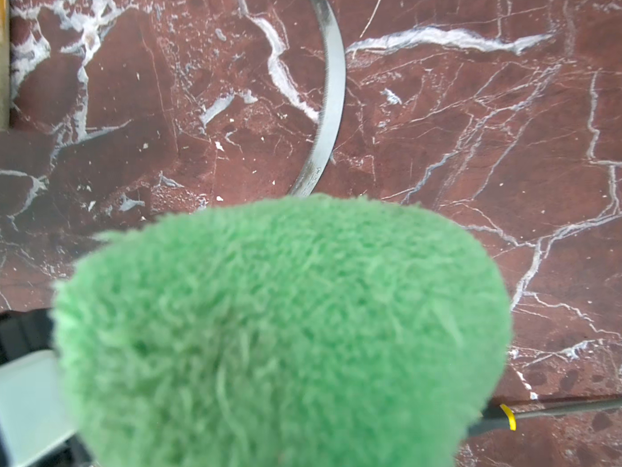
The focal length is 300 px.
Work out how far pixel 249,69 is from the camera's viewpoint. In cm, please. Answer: Approximately 22.4 centimetres.
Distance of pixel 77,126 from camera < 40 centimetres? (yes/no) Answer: yes
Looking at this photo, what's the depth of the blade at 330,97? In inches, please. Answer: I'd say 8.7 inches.
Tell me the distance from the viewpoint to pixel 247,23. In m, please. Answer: Its depth is about 0.216 metres.
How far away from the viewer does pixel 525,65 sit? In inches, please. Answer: Maybe 8.0 inches.
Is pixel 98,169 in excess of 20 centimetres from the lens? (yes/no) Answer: yes
